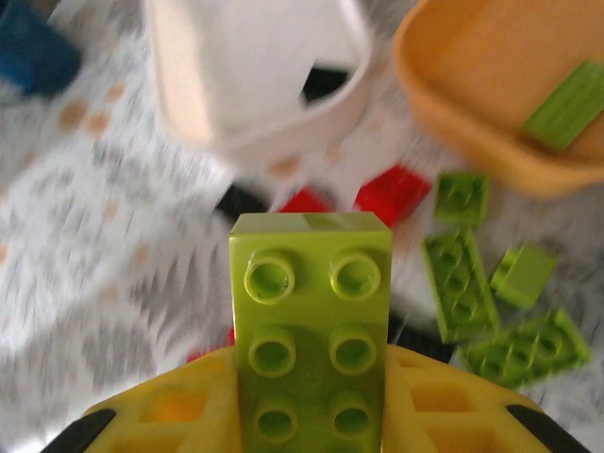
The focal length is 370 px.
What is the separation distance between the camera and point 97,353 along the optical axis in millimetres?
302

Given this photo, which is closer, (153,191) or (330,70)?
(330,70)

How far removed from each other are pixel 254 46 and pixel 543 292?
317 millimetres

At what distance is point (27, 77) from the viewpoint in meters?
0.374

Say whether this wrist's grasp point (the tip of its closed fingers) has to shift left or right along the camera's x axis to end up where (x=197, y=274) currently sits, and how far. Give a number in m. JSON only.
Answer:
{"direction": "left", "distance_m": 0.088}

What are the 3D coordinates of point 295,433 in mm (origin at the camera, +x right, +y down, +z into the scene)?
(-2, 45, 80)

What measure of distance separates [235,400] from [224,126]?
0.979 feet

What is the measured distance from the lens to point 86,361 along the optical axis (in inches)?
11.89

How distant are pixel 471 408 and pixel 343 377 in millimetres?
25

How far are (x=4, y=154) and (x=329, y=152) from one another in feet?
1.211

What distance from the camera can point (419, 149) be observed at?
28.2 centimetres

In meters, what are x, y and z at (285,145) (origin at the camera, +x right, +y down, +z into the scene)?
(-0.014, -0.060, 0.275)

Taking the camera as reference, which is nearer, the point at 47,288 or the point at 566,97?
the point at 566,97

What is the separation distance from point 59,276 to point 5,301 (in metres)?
0.063

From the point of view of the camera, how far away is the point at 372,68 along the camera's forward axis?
12.36 inches

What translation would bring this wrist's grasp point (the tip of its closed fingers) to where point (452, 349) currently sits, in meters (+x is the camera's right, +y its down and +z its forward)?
(0.087, 0.038, 0.125)

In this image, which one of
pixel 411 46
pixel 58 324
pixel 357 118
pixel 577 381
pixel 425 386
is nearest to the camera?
pixel 425 386

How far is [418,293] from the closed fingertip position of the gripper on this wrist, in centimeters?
17.7

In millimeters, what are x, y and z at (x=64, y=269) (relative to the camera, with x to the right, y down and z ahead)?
(-221, 40, 336)

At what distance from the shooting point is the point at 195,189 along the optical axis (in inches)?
12.77

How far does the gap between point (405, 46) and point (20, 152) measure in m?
0.410

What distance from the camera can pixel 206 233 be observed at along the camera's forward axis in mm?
309

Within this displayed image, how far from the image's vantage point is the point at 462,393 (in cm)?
6.7

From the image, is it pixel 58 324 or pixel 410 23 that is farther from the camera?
pixel 58 324

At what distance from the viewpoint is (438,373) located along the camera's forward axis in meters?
0.074

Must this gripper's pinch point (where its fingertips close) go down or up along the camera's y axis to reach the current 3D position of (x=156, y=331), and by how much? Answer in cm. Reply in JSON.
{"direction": "down", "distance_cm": 4.9}

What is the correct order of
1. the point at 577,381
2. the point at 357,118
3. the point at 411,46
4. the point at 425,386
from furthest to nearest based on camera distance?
1. the point at 357,118
2. the point at 411,46
3. the point at 577,381
4. the point at 425,386
